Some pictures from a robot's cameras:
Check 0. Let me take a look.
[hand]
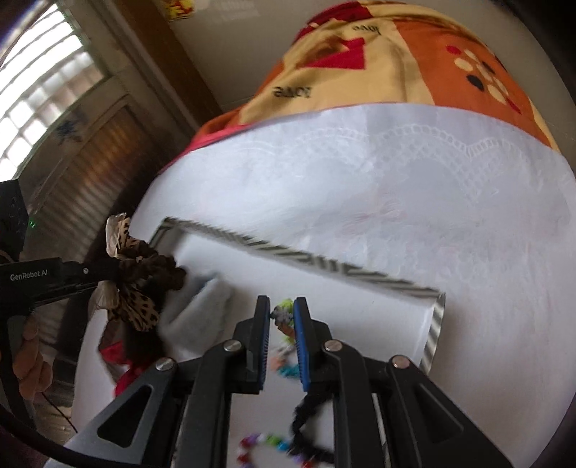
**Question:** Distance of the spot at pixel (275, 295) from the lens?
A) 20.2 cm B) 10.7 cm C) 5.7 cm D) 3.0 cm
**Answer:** A) 20.2 cm

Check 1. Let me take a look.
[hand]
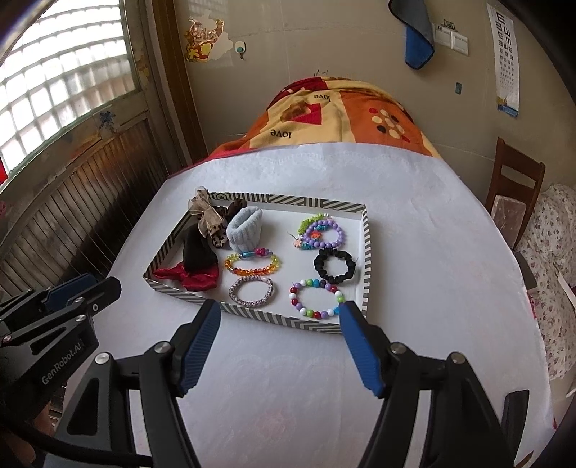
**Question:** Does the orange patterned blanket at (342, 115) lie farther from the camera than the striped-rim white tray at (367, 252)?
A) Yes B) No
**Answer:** A) Yes

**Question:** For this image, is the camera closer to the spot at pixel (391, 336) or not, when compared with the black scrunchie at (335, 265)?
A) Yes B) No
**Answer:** A) Yes

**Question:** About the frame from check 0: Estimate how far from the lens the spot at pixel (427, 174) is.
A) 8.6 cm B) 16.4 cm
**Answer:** B) 16.4 cm

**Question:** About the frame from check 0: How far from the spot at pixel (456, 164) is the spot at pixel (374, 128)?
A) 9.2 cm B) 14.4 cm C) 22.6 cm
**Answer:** A) 9.2 cm

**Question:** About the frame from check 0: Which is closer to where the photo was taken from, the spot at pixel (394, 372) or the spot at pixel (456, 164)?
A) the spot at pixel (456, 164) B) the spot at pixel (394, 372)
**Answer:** B) the spot at pixel (394, 372)

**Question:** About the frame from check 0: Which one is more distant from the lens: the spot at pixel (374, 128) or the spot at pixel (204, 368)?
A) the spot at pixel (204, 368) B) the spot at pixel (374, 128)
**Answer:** B) the spot at pixel (374, 128)

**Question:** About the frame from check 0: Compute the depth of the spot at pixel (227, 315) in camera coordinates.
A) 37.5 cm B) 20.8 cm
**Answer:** B) 20.8 cm

